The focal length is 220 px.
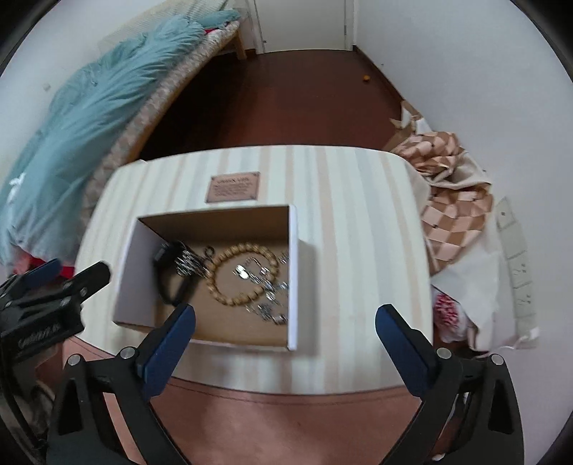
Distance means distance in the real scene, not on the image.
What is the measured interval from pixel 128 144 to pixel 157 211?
14.37 inches

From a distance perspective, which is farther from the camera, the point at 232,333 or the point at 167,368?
the point at 232,333

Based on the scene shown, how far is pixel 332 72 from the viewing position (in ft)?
4.08

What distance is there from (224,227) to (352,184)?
0.17m

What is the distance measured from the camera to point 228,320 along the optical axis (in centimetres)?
22.2

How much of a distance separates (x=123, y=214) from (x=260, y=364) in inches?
12.74

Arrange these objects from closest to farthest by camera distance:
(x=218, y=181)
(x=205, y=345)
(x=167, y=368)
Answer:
(x=167, y=368) < (x=205, y=345) < (x=218, y=181)

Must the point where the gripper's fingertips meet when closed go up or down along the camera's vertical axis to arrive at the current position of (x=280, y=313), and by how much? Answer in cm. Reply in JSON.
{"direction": "down", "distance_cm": 3.7}

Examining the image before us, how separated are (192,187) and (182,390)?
0.28m

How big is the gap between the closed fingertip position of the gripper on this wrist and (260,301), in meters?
0.10

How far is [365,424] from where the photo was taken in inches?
6.38

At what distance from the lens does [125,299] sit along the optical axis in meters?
0.18

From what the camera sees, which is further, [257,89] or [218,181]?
[257,89]

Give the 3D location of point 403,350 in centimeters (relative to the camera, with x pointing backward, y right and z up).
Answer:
(-7.8, 5.1, -4.6)

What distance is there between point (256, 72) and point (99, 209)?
1.63 metres

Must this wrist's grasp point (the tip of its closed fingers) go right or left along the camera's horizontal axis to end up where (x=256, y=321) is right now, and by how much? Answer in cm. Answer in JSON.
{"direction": "left", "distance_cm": 3.0}

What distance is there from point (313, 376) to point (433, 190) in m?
0.63

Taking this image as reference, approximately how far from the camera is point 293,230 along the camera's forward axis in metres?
0.18

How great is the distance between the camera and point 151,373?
0.06 meters

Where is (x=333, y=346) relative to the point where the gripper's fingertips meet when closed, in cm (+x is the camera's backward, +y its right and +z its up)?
(-7.4, 4.8, -6.8)

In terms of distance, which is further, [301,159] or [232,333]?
[301,159]

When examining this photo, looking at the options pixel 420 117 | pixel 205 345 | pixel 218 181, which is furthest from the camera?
pixel 420 117

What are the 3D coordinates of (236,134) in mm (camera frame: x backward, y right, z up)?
(-1010, -249, 555)

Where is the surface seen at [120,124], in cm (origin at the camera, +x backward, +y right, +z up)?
(-40.2, -43.8, 31.7)

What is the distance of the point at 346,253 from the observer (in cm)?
24.1

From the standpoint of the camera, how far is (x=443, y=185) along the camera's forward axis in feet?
1.66

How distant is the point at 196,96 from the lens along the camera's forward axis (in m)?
1.26
